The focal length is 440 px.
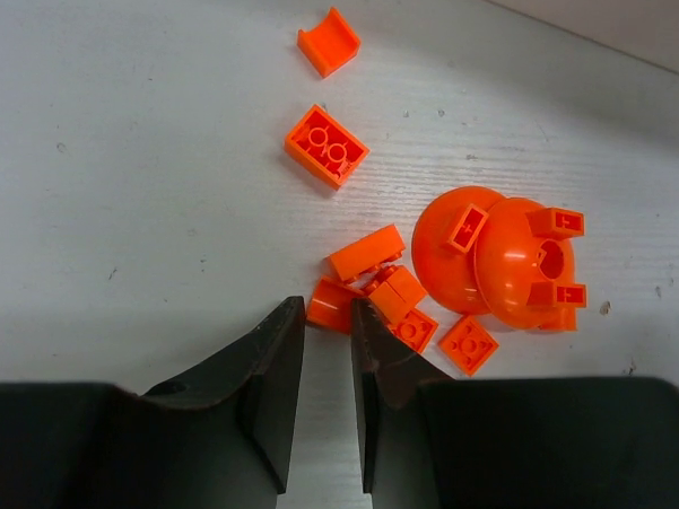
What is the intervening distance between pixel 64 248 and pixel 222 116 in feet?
0.22

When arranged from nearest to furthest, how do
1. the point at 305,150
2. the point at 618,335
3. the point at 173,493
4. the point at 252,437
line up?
the point at 173,493
the point at 252,437
the point at 305,150
the point at 618,335

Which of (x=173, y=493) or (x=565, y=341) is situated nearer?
(x=173, y=493)

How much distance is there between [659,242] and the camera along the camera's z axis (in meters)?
0.17

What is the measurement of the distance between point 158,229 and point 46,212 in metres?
0.04

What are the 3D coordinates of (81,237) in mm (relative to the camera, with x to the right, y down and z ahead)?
(-85, -6, 146)

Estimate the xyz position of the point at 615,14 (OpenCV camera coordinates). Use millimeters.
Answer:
(98, -85, 153)

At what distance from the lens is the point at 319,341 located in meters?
0.15

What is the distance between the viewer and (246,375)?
3.27 inches

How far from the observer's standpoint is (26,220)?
0.14m

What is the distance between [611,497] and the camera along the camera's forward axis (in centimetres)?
2.9

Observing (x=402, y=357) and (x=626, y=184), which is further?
(x=626, y=184)

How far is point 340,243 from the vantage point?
15.6cm

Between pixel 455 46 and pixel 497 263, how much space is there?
0.09m

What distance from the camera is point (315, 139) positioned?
0.15m

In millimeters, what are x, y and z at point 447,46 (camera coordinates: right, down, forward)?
(41, -78, 166)

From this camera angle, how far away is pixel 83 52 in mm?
150

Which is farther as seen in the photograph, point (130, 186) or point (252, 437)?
point (130, 186)

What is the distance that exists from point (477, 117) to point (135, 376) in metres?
0.15

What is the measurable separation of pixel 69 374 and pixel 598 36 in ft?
0.74

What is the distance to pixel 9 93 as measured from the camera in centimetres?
14.6

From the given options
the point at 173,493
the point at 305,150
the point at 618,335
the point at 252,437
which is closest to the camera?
the point at 173,493
